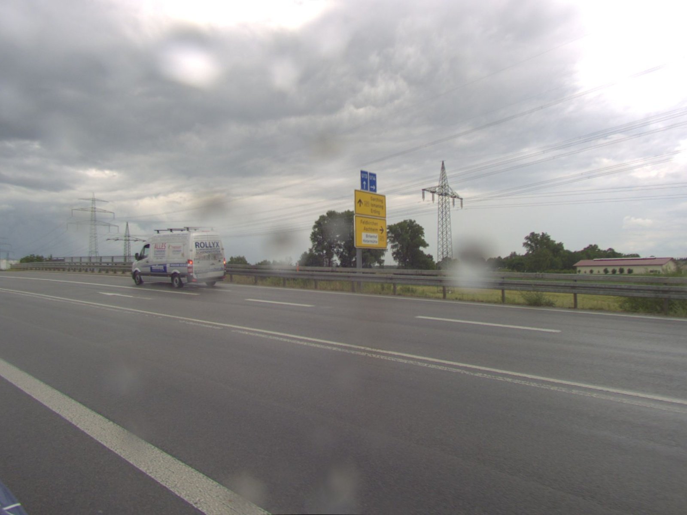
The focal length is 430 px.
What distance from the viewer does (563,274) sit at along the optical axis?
12.7m

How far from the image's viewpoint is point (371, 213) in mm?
19608

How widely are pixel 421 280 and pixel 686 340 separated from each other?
837 cm

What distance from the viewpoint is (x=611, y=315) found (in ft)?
35.1

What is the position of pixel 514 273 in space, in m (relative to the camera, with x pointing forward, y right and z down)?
(13.59, 5.25, 0.48)

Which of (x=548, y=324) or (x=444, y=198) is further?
(x=444, y=198)

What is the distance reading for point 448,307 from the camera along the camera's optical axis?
40.7ft

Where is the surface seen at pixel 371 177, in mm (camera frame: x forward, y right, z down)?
(19771, 1252, -3561)

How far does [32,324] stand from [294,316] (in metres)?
6.27

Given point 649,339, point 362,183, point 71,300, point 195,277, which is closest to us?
point 649,339

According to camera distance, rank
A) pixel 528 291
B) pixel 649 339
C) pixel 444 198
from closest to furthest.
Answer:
pixel 649 339, pixel 528 291, pixel 444 198

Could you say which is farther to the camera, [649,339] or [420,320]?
[420,320]

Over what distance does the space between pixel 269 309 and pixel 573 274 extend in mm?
8672

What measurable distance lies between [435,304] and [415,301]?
32.7 inches

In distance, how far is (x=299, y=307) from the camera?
1222 cm

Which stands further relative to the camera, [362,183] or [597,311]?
[362,183]

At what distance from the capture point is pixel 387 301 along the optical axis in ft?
44.4

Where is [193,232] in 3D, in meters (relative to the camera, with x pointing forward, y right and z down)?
(18.29, -6.53, -1.07)

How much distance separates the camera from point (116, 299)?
601 inches

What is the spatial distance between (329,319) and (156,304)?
6.47 m

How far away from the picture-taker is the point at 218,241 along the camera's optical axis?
17351mm

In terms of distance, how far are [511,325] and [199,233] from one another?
1304 cm

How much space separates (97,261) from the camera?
3487cm
